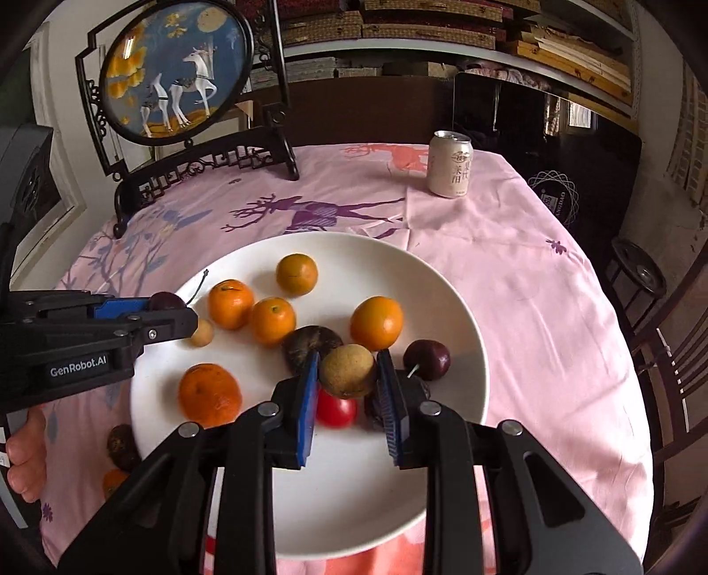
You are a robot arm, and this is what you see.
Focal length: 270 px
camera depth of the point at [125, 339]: 7.7 centimeters
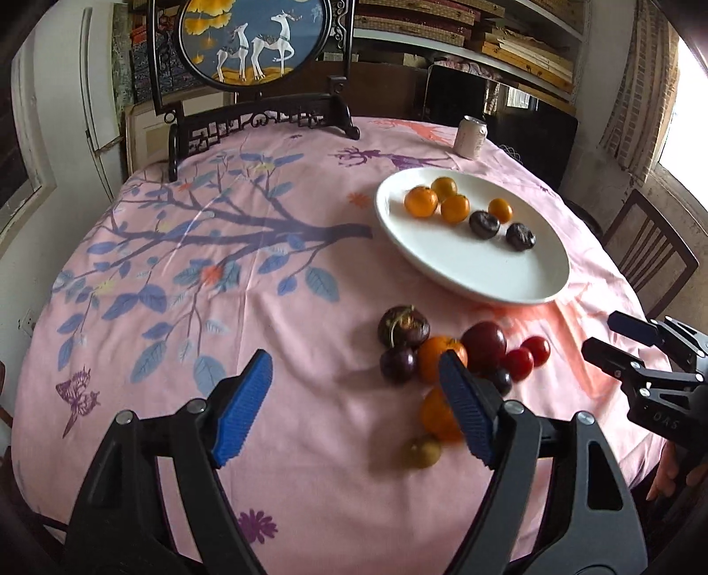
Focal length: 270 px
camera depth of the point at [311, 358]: 19.6 centimeters
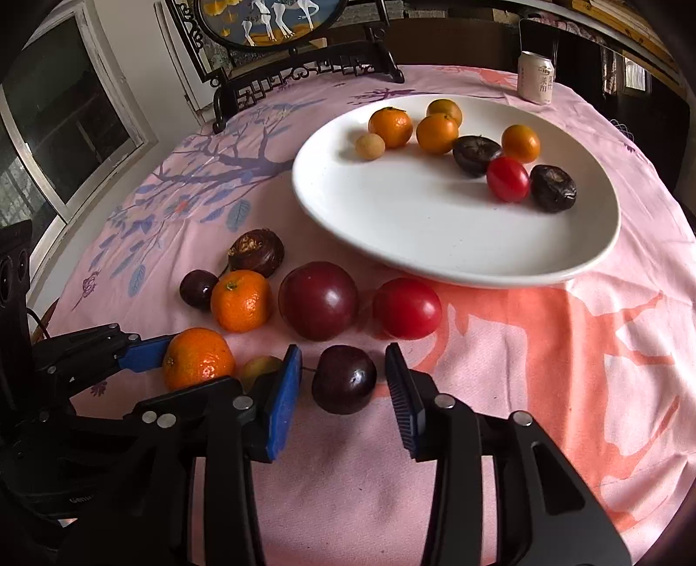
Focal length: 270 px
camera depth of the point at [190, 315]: 16.9 centimeters
